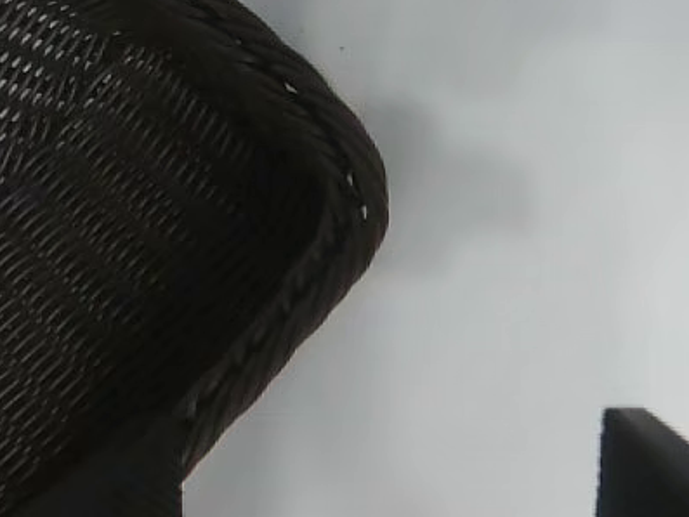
### Point 658,346 is how far from the camera?
Looks like 29 cm.

### I want to know how far point 101,103 is from the camera.
The depth is 36 cm.

### depth of point 446,363
About 31 cm from the camera.

### Compared with point 629,514, is point 537,150 closer to the camera? Write 1 for yes and 0 for no.
0

### Tell me the distance from the camera to point 170,335.
Close to 34 cm.

### is the camera less than 40 cm away from point 353,9
Write 1 for yes and 0 for no.
1

### How far does point 629,514 sit from point 446,363?
About 20 cm, straight-line.

